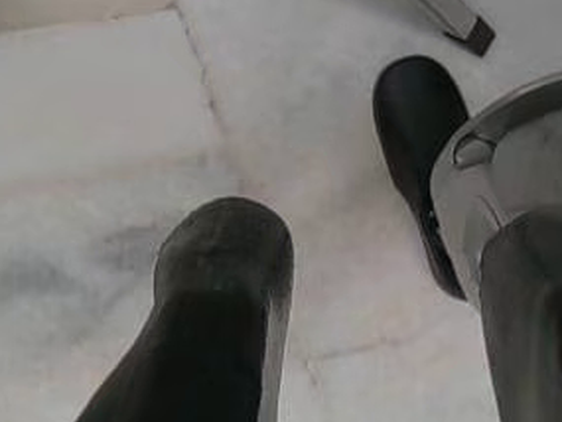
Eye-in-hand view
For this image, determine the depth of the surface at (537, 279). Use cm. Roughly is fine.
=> 8 centimeters
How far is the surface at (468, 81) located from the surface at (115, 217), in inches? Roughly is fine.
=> 11 inches
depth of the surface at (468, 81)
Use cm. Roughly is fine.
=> 56 centimeters
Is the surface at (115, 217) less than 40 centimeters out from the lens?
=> no
